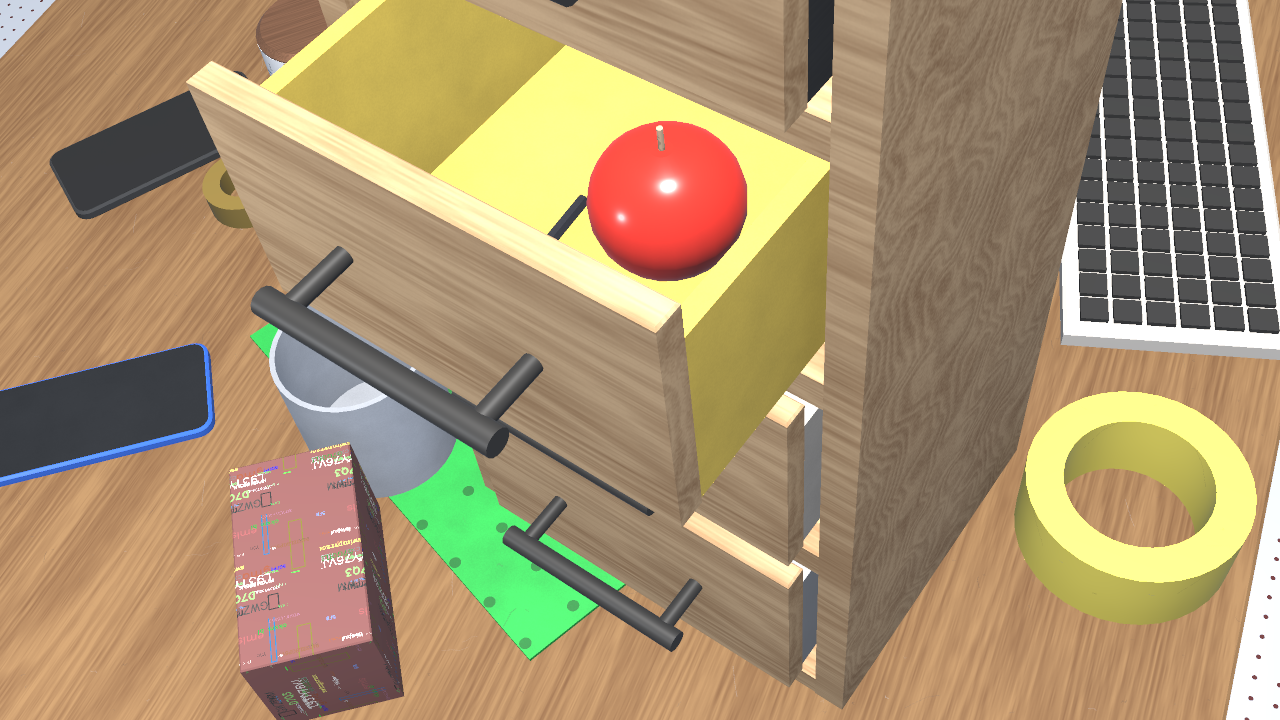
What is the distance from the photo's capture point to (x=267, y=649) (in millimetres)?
693

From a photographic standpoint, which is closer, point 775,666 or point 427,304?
point 427,304

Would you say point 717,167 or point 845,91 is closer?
point 845,91

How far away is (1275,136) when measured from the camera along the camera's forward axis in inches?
36.42

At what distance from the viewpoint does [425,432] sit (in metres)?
0.796

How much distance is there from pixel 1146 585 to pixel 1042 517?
0.059 metres

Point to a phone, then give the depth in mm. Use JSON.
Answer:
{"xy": [134, 156], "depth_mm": 998}

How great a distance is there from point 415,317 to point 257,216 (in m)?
0.076

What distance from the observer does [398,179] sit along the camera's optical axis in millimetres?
428

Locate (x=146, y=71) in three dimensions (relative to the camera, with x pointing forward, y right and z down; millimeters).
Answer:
(1064, -372, -217)

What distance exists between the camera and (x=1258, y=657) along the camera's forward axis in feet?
4.892

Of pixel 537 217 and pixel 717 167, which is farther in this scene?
pixel 537 217

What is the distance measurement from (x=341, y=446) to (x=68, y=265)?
0.317 m

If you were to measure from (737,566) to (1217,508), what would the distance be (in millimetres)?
261

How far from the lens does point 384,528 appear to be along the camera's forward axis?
0.810 meters

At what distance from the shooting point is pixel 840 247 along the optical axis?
17.27 inches

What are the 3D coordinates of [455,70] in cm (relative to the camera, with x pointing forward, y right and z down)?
(56.3, -7.4, -11.5)

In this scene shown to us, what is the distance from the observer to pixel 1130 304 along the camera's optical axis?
32.87 inches
